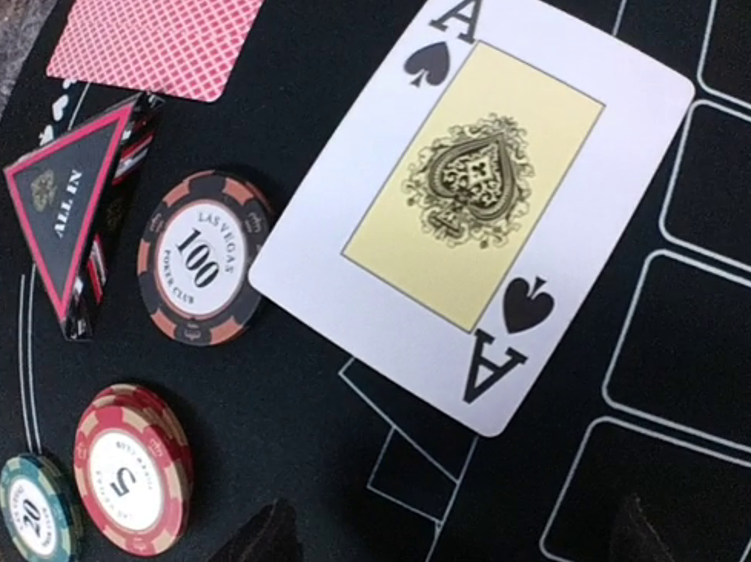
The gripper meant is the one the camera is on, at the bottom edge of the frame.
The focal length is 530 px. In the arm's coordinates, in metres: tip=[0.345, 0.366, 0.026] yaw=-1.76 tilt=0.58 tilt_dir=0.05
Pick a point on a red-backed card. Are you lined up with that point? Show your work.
Red-backed card: pixel (163, 14)
Spot straight below the gripper: (462, 519)
Error right in the picture ≈ -0.089 m
Error up in the picture ≈ 0.132 m
Picture right, in the arm's axes = (cos(yaw), sin(yaw)) = (cos(-1.76), sin(-1.76)) = (-0.188, -0.982)
Picture up, in the arm's axes = (-sin(yaw), cos(yaw)) = (0.982, -0.188)
Move = error right · picture right + error up · picture up = -0.089 · (-0.188, -0.982) + 0.132 · (0.982, -0.188) = (0.146, 0.063) m
Target = tip + move = (0.345, 0.366) + (0.146, 0.063) = (0.491, 0.429) m
Length of the move = √(0.146² + 0.063²) = 0.159 m
Lined up (within 0.02 m)? 0.159 ≥ 0.02, so no
